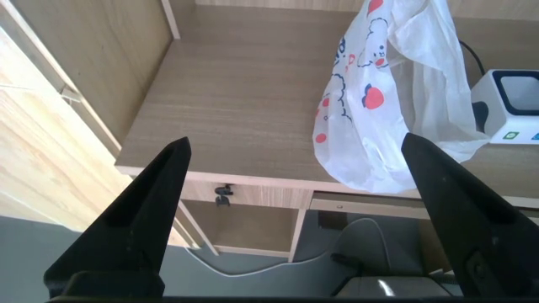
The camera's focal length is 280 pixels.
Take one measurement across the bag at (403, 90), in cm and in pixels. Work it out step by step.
True span ≈ 24.6 cm
Edges: (317, 116), (464, 72)
Span in the image = √((464 − 317)² + (116 − 72)²) = 153 px
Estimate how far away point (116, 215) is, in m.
0.083
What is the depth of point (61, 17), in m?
0.350
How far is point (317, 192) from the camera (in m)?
0.517
